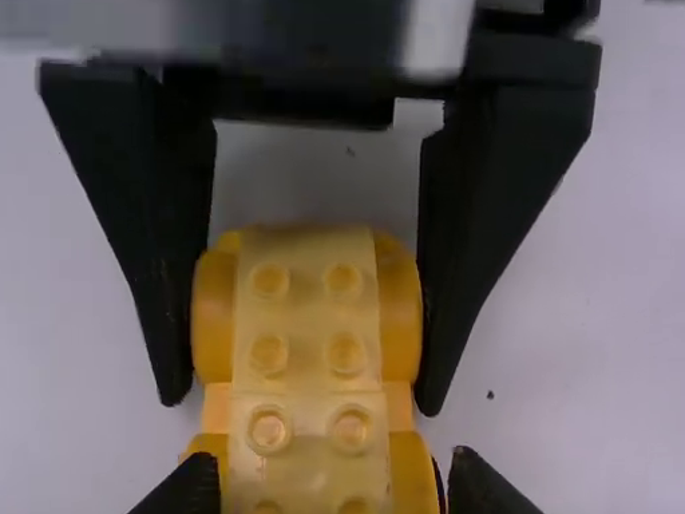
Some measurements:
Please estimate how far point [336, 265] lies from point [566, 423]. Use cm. 8.2
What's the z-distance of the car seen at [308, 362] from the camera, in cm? 10.9
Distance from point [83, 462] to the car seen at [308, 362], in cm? 7.3
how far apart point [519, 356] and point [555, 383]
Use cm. 1.2
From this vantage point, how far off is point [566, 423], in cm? 14.4
